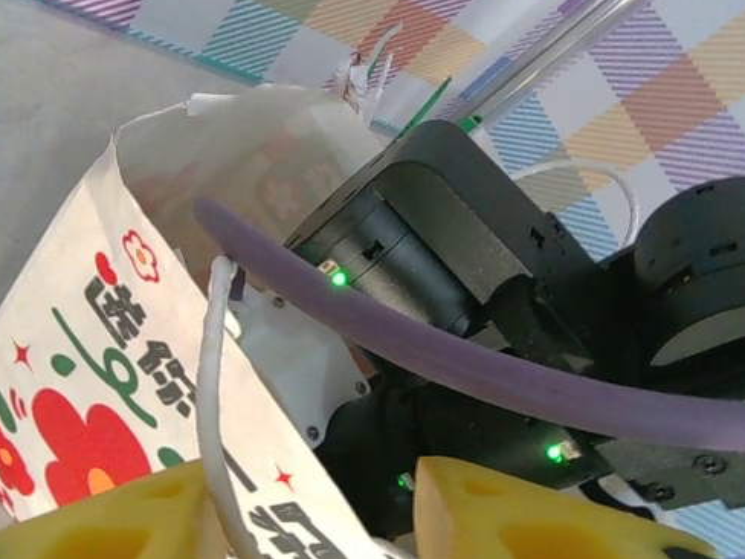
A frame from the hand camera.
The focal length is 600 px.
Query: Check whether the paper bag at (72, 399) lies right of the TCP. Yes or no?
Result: no
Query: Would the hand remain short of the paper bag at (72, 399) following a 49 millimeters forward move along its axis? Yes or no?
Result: yes
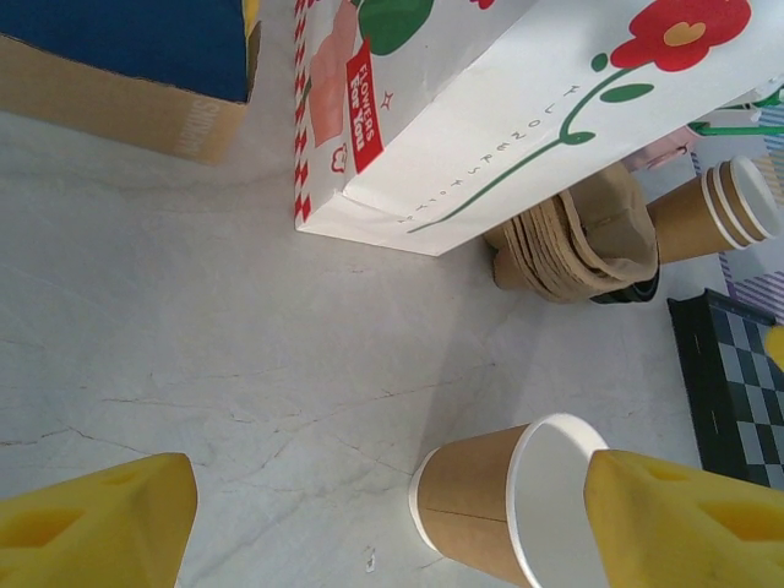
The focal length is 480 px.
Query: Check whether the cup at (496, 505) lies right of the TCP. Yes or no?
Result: yes
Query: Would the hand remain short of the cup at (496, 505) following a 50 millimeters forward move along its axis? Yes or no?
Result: yes
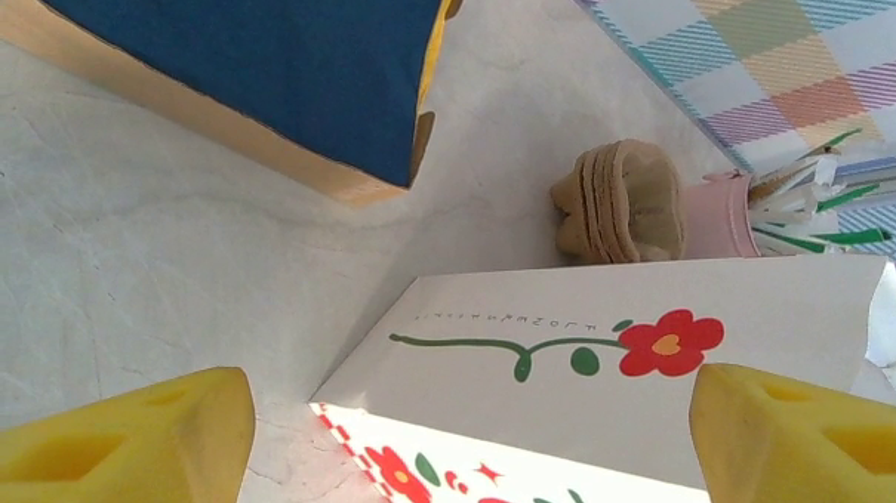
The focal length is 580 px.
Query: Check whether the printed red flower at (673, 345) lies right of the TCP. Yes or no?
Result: yes
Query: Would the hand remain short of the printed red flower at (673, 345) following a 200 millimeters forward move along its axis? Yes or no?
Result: no
